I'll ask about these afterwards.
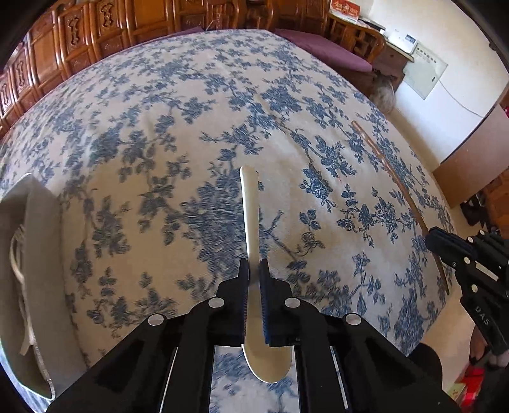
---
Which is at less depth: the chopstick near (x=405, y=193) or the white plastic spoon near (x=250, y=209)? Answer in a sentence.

That's the white plastic spoon.

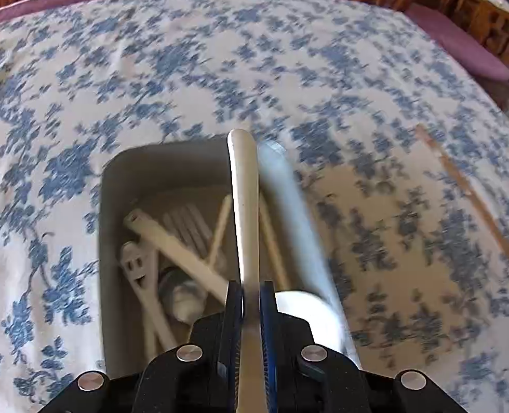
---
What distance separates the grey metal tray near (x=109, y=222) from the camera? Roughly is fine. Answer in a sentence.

I'd estimate 184 mm.

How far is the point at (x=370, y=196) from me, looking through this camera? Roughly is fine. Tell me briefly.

About 273 mm from the camera.

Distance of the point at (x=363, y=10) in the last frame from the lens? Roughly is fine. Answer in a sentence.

Its depth is about 580 mm.

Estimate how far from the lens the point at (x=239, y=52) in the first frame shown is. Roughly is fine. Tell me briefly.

295 mm from the camera.

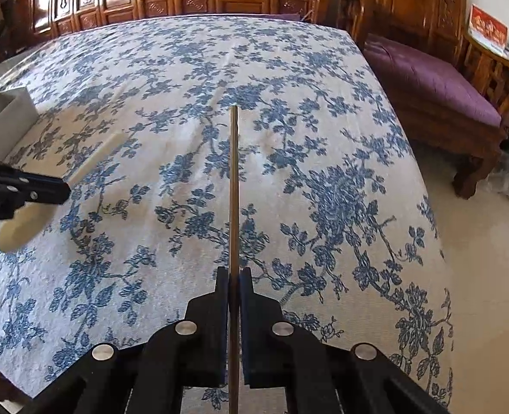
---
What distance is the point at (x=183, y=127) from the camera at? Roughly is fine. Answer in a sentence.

It's 254 mm away.

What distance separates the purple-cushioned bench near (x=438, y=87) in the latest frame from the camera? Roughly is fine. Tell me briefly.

Approximately 638 mm.

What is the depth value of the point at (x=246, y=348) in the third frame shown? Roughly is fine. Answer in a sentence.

That's 72 mm.

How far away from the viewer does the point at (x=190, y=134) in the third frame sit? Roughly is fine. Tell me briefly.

Roughly 246 mm.

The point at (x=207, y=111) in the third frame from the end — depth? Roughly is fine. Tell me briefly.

Looks like 200 mm.

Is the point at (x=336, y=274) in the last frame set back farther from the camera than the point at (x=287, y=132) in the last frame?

No.

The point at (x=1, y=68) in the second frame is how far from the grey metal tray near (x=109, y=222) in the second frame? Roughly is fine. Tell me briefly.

Around 384 mm.

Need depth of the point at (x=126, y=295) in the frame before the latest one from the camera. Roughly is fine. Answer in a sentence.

It's about 189 mm away.

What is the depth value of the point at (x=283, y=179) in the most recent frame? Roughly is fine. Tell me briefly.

214 mm from the camera.

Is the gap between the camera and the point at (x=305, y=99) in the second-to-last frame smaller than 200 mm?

No.

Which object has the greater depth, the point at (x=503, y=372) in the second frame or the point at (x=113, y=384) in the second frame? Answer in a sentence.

I'd go with the point at (x=503, y=372) in the second frame.

